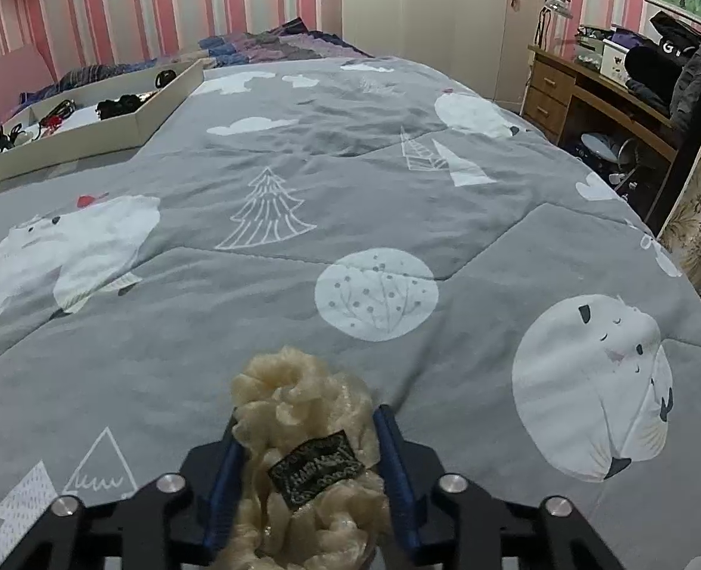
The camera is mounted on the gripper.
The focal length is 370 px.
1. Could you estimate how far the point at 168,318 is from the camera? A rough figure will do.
roughly 15 cm
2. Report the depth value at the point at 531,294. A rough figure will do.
roughly 18 cm
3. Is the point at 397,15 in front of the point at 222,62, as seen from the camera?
nope
